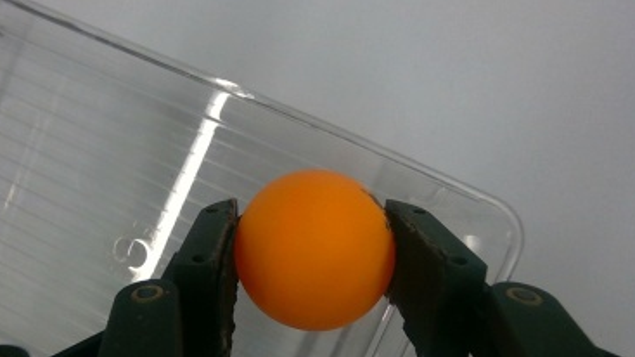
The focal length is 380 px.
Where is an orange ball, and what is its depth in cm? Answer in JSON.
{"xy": [315, 250], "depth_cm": 7.5}
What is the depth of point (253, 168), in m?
0.184
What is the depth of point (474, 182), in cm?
17.3
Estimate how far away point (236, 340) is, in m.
0.188
